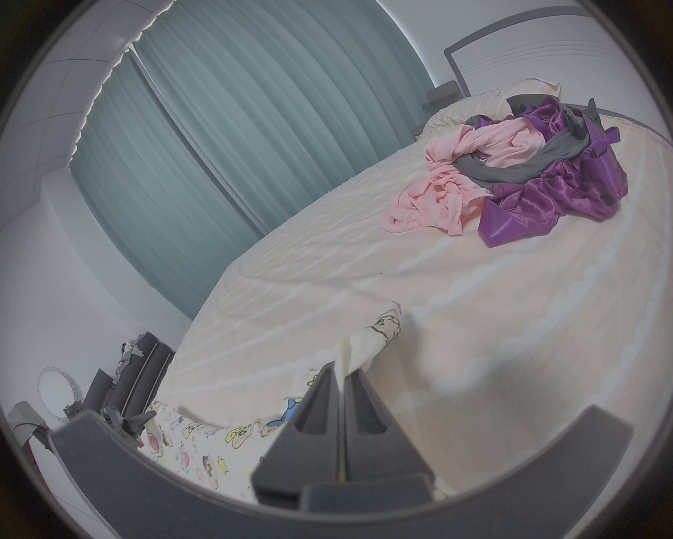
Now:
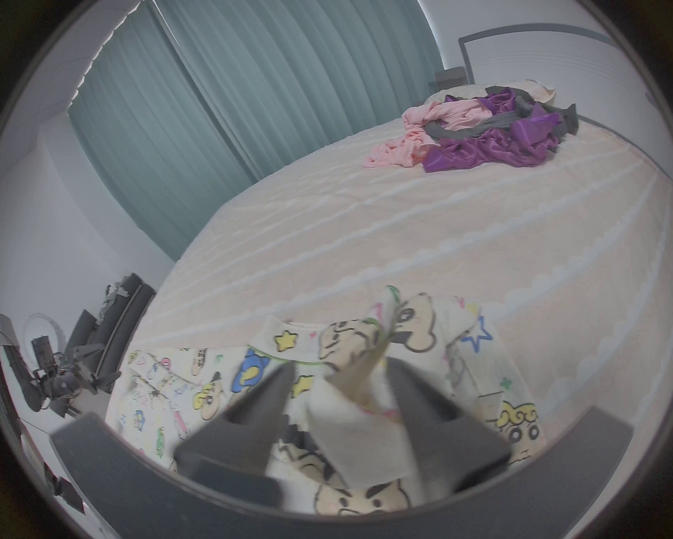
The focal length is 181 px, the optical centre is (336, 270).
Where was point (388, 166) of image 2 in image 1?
[421, 230]
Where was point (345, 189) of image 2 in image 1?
[368, 279]
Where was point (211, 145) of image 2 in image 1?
[213, 202]
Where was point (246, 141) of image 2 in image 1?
[247, 196]
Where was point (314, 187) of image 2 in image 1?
[323, 265]
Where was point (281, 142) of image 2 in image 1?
[282, 193]
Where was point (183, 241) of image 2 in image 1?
[197, 298]
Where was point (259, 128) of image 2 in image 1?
[259, 181]
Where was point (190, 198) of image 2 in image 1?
[199, 256]
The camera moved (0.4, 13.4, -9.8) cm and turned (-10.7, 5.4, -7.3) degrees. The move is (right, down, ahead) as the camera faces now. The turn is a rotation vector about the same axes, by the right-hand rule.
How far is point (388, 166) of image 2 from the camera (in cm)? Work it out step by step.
Same point in image 1: (421, 230)
Lens distortion: too large to triangulate
Depth ≈ 36.2 cm
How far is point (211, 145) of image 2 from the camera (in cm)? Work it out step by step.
Same point in image 1: (213, 202)
Lens distortion: too large to triangulate
Depth ≈ 111.5 cm
